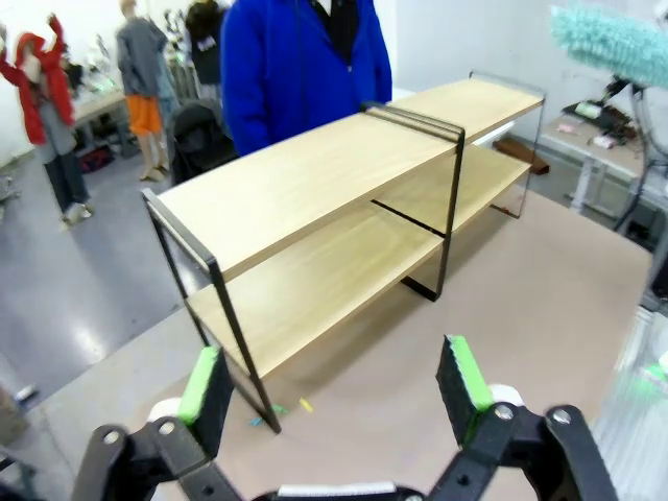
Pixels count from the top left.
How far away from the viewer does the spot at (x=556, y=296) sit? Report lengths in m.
0.731 m, roughly.
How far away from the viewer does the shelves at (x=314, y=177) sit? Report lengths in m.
0.462 m, roughly.
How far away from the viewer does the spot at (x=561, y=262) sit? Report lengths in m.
0.810 m, roughly.
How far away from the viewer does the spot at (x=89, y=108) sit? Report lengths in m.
2.774 m, roughly.
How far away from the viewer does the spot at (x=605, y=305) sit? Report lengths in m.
0.696 m, roughly.
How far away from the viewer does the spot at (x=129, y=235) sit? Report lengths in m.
2.511 m, roughly.
